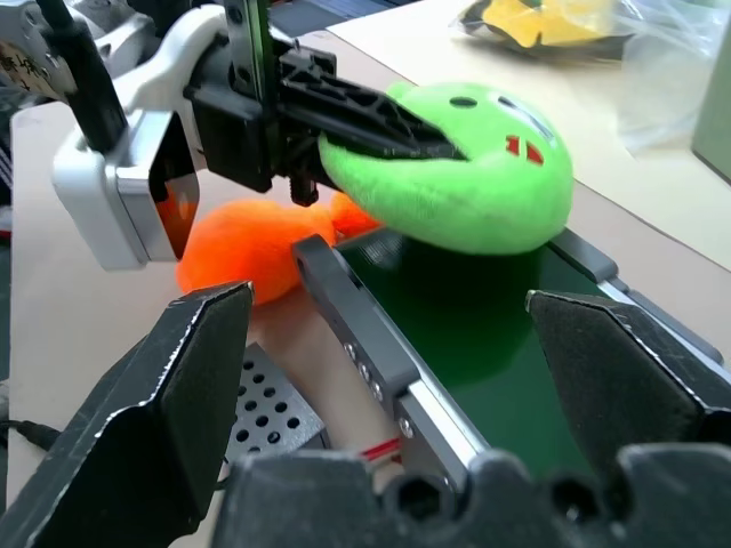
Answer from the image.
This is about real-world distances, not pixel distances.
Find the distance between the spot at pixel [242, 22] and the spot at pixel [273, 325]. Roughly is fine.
16 centimetres

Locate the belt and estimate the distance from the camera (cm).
[487, 343], 18 centimetres

